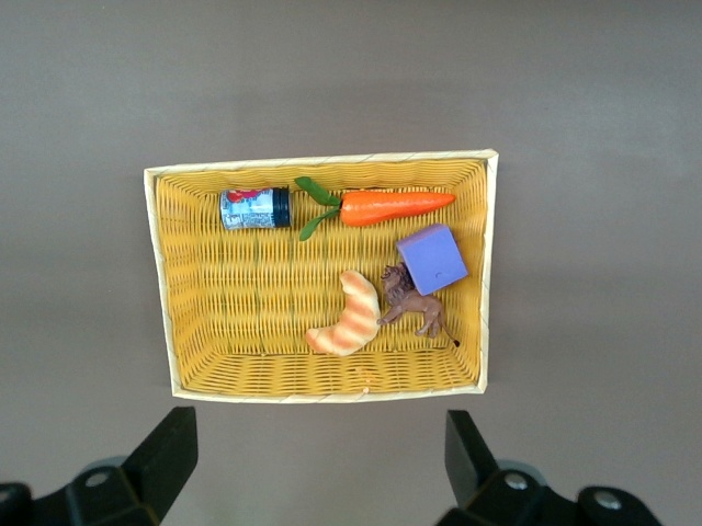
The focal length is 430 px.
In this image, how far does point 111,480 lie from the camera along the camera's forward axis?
10.6 cm

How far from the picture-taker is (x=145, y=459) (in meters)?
0.115

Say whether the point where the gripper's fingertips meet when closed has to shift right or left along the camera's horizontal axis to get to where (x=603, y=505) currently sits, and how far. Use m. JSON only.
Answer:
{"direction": "right", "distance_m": 0.066}

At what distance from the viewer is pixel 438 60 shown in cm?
50.3

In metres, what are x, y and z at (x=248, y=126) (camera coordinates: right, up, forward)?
(-0.128, 0.168, 0.515)

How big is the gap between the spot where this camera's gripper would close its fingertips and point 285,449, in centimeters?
48.8

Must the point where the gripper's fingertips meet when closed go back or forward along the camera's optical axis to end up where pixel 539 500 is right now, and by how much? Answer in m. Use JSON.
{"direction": "back", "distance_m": 0.065}

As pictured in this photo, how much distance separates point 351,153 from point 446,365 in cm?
29.4

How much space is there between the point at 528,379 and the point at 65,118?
682 millimetres

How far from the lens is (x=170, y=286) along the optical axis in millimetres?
503

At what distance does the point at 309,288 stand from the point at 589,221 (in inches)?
14.55

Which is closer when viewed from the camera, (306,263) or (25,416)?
(306,263)

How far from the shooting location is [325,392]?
52.2 centimetres

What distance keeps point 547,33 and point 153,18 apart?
1.524 feet

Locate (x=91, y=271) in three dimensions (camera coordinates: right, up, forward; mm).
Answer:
(-341, -8, 548)

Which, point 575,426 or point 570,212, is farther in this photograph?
point 575,426

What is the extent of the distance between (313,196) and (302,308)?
0.149m

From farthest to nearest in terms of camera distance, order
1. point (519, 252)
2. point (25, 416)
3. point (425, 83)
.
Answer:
point (25, 416) → point (519, 252) → point (425, 83)

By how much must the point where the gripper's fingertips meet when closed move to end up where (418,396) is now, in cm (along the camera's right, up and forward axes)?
(8.9, -9.9, 34.9)

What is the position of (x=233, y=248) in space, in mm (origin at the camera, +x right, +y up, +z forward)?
(-154, 21, 542)

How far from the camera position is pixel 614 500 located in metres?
0.094

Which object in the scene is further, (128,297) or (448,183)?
(128,297)

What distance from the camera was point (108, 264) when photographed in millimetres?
546

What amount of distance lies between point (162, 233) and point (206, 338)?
0.155 metres

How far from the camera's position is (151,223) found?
47.6 cm

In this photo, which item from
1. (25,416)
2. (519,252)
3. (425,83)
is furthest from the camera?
(25,416)

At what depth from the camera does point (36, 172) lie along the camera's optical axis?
523 millimetres
